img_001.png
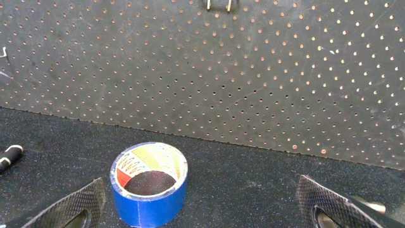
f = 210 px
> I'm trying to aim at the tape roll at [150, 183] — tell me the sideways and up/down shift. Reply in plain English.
The alignment correction needed for the tape roll at [150, 183] in the end effector's frame is 7.2cm left and 14.1cm down.
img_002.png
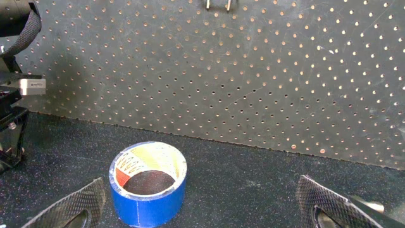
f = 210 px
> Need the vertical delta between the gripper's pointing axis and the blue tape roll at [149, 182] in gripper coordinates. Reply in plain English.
In the wrist camera image, the vertical offset of the blue tape roll at [149, 182] from the gripper's pointing line is 14.0cm down.
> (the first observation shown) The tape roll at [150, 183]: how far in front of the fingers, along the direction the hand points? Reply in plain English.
The remaining forward travel before the fingers are even with the tape roll at [150, 183] is 12.9cm.
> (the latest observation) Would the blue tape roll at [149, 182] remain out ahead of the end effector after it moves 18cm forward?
no
